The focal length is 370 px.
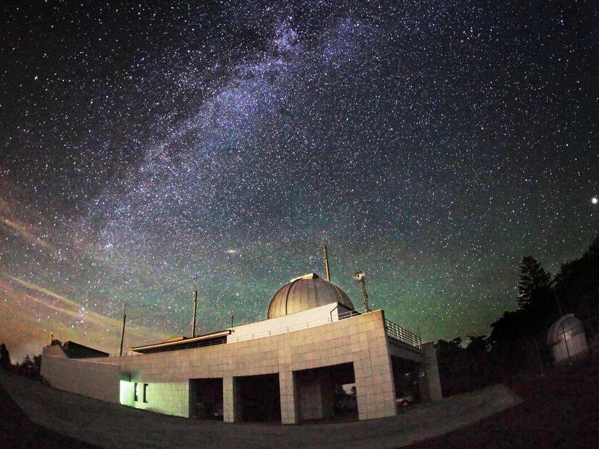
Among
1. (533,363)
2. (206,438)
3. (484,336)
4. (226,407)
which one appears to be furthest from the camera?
(484,336)

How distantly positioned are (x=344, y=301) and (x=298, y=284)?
482cm

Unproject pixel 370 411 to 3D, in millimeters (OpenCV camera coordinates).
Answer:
(4383, 11661, 23021)

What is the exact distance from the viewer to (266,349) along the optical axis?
96.3 ft

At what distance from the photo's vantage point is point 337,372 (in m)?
32.8

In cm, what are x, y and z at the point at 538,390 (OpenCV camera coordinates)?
(1313, 920, 2038)

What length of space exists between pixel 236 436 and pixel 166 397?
17.7 metres

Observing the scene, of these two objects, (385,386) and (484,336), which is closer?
(385,386)

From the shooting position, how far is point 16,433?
13491 mm

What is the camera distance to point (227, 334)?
35694mm

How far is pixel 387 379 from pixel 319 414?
1090 cm

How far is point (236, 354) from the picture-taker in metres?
31.2

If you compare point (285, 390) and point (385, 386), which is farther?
point (285, 390)

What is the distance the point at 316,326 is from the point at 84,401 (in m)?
16.7

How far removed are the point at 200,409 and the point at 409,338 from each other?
22.6m

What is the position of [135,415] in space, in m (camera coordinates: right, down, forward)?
(-10.77, 12.65, 24.36)

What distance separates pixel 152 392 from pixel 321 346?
68.6 ft

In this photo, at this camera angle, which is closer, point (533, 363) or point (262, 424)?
point (262, 424)

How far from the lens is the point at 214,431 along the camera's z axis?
2240cm

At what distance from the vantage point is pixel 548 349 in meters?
42.1

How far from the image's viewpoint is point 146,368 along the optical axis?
37.4m

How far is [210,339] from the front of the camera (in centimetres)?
3719

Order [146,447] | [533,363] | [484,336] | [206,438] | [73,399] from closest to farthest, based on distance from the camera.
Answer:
1. [146,447]
2. [206,438]
3. [73,399]
4. [533,363]
5. [484,336]
